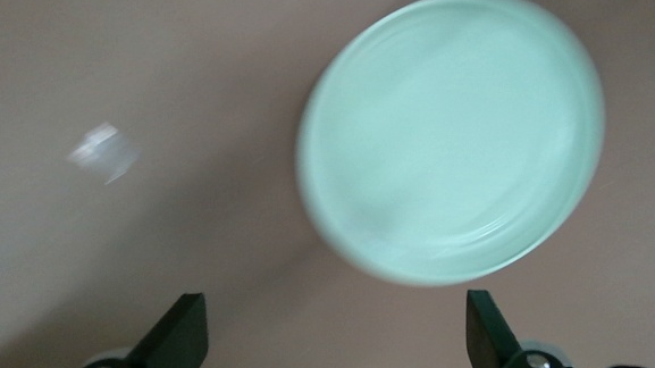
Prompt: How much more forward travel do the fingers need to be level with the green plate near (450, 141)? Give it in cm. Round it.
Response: 15 cm from the fingertips.

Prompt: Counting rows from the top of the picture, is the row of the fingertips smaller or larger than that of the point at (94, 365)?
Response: The row number is smaller for the fingertips.

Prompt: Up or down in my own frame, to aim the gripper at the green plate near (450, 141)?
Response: Shift up.

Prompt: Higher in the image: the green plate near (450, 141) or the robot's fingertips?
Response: The green plate near (450, 141) is higher in the image.

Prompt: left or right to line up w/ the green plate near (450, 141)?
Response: Pretty sure it's right.

